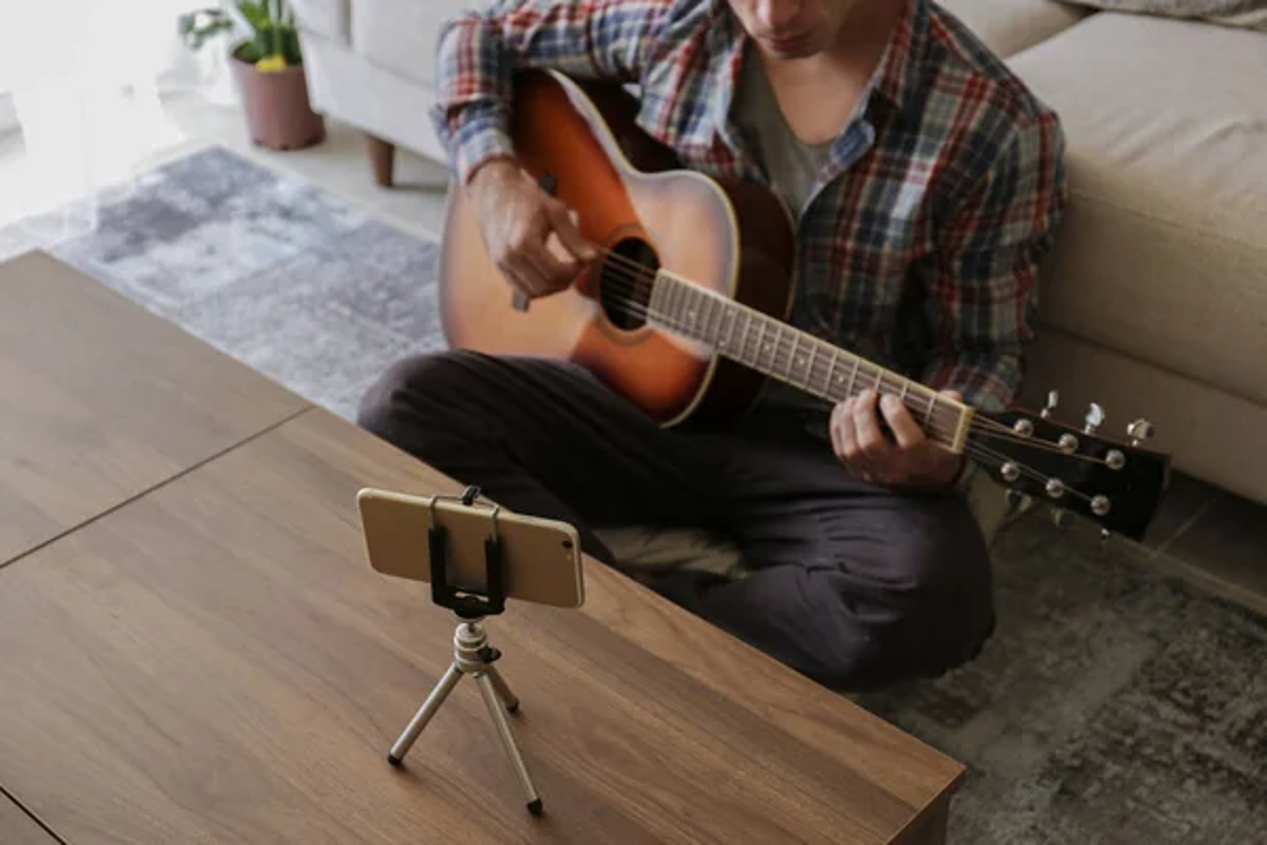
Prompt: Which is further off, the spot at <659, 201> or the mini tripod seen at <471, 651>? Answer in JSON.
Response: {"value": "spot at <659, 201>"}

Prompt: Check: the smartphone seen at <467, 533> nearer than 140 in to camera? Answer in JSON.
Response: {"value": true}

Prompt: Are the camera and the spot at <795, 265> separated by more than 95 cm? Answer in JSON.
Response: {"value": true}

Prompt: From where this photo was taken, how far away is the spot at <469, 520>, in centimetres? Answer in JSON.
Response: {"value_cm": 141.8}

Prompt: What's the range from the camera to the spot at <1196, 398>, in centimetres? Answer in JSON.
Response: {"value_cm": 205.0}

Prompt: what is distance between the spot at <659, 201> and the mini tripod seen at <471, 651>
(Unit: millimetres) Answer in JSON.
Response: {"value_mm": 597}

